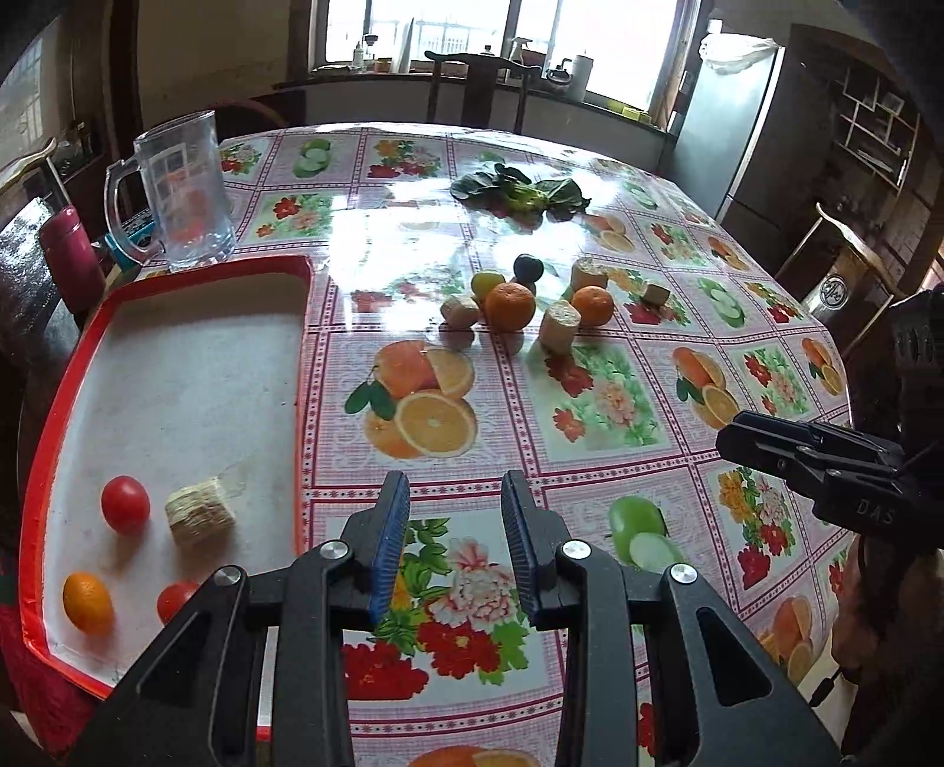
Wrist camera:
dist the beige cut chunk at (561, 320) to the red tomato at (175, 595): 27 cm
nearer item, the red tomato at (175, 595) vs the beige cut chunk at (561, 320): the red tomato
